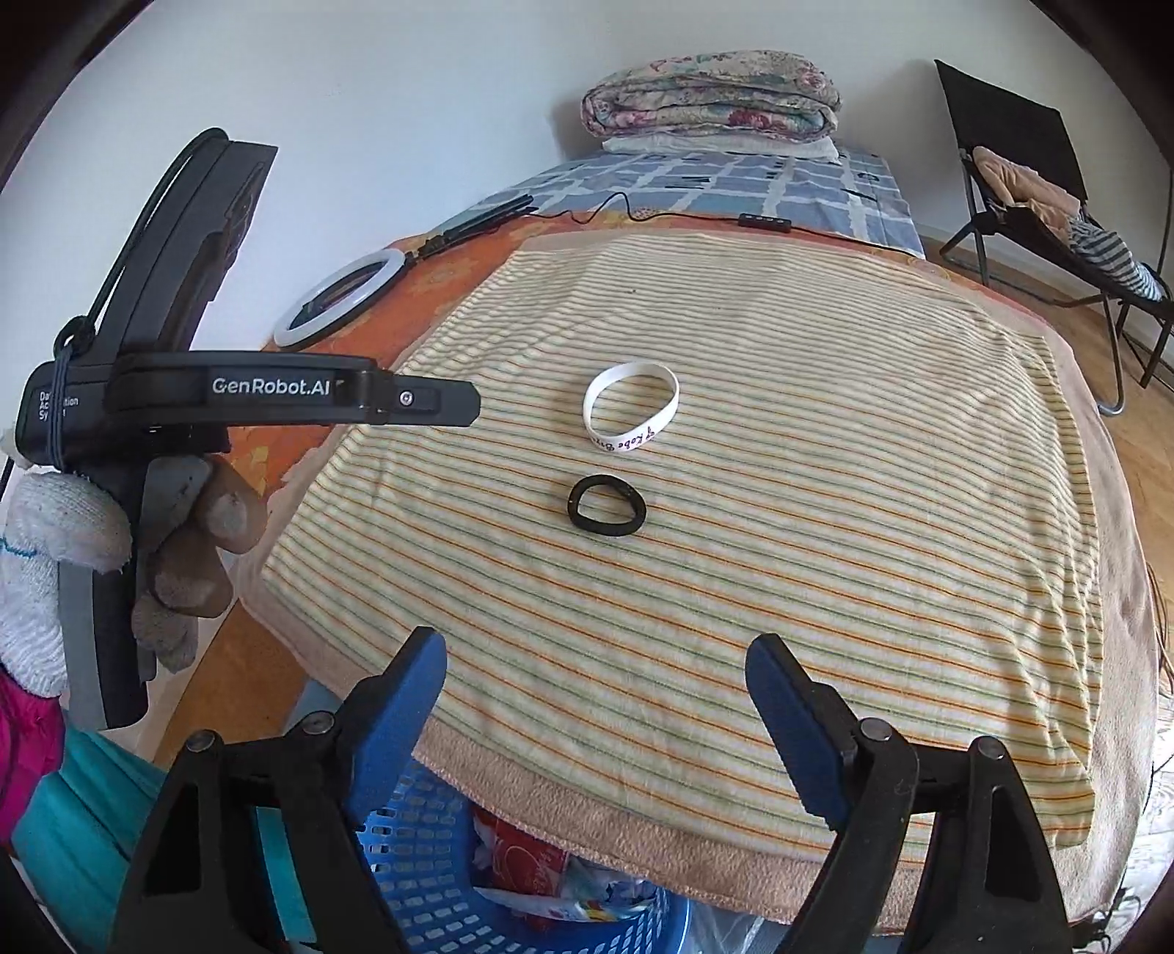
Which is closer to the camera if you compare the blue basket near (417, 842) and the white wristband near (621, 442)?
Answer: That's the white wristband.
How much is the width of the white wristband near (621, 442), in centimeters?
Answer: My estimate is 6.6 centimeters.
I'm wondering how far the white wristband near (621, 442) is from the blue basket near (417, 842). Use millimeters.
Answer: About 380 millimeters apart.
